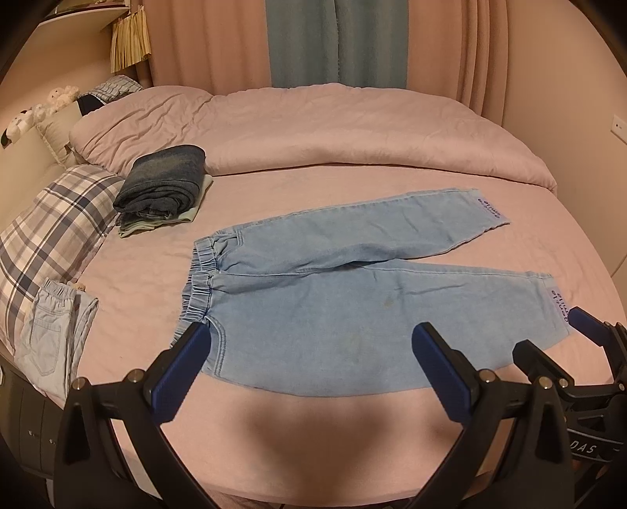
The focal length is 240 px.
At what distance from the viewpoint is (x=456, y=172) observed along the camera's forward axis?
0.583 m

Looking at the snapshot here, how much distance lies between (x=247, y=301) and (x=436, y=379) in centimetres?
28.4

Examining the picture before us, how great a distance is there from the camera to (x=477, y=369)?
0.236 meters

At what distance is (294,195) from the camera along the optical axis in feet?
1.678

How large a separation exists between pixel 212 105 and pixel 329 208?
0.866 metres

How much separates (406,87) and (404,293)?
1.292 metres

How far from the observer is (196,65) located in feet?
2.965

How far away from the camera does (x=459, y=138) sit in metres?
0.569

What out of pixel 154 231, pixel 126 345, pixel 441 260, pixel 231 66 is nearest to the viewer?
pixel 126 345

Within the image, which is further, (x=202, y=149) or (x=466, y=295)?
(x=202, y=149)

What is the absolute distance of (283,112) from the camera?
2.508 ft

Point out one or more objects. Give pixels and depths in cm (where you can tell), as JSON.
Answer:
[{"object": "rumpled pink duvet", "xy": [333, 133], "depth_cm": 56.7}, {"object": "plaid pillow", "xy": [47, 231]}]

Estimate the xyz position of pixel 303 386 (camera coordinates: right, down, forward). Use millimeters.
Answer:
(-10, 147, 247)

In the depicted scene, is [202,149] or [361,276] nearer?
[361,276]

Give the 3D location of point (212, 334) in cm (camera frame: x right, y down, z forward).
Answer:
(-13.2, 10.3, 29.1)

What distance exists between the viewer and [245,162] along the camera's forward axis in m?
0.573

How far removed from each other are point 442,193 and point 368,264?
1.005 ft

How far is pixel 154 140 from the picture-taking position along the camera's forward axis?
0.635m
